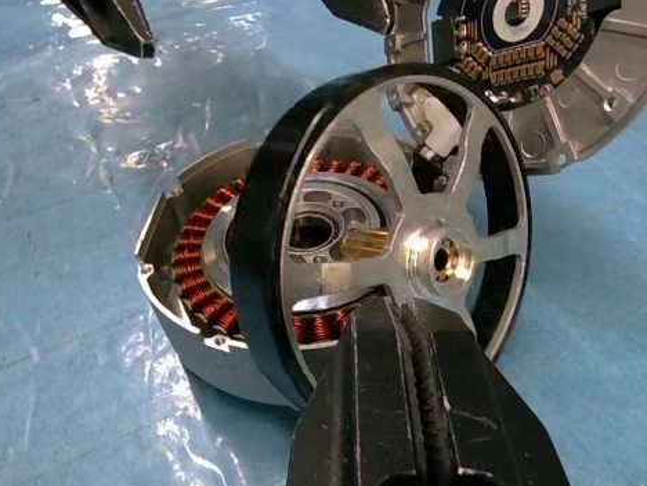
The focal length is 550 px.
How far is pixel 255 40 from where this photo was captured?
13.00 inches

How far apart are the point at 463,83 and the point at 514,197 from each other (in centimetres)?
3.7

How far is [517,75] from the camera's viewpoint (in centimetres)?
14.8

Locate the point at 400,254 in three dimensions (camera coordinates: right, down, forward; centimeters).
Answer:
(1.7, 0.3, 11.9)

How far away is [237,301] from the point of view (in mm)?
104

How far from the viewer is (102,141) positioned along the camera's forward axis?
0.838 feet

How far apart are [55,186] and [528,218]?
18.8 centimetres

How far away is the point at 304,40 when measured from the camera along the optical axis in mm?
325

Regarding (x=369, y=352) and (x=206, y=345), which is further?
(x=206, y=345)

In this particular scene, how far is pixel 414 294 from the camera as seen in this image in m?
0.119

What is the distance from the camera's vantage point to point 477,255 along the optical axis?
12.8cm

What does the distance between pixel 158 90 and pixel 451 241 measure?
8.54 inches

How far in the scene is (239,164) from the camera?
17.0cm

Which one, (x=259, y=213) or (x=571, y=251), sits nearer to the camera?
(x=259, y=213)

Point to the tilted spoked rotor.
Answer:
(387,227)

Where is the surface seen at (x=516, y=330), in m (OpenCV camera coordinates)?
(0.057, 0.026, 0.160)

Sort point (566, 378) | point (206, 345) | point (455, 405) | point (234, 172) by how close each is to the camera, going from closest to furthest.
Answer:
point (455, 405), point (206, 345), point (566, 378), point (234, 172)

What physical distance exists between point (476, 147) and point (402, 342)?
69 mm
